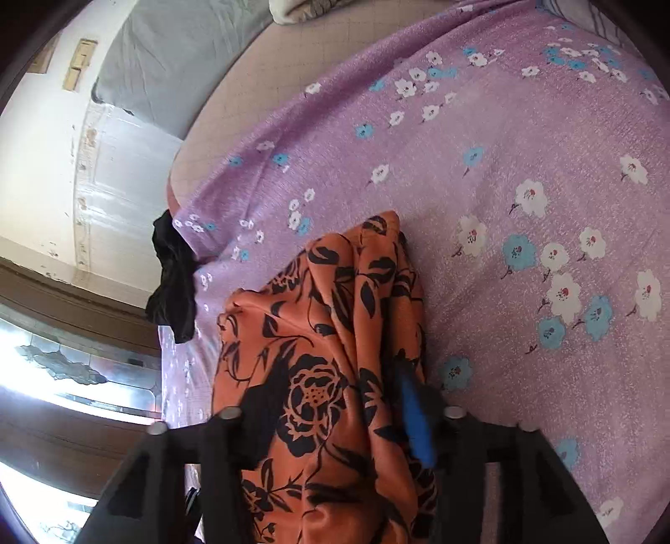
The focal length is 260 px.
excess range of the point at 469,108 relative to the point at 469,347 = 1.2 inches
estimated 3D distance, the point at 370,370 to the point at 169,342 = 31.4 inches
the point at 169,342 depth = 26.6 inches
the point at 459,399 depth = 5.2 inches
